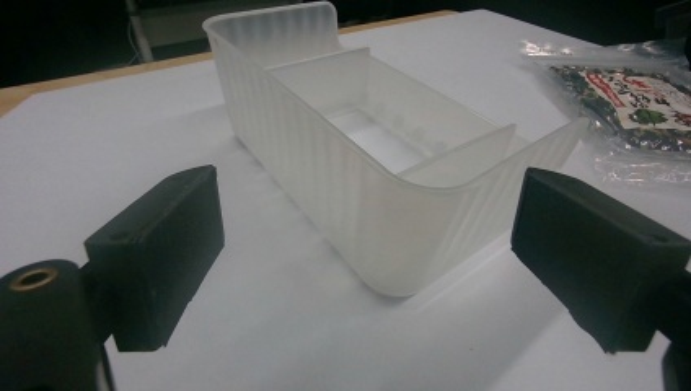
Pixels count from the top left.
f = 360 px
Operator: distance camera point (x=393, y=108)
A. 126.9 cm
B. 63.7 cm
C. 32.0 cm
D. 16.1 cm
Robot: C
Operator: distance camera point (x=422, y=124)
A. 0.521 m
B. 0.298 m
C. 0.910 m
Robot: B
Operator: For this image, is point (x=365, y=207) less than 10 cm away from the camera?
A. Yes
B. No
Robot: B
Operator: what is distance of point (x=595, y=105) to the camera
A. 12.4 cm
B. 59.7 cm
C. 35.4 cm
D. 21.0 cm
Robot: C
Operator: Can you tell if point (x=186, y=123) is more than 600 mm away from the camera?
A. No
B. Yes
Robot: A
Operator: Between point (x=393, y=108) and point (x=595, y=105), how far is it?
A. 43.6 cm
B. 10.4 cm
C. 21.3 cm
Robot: C
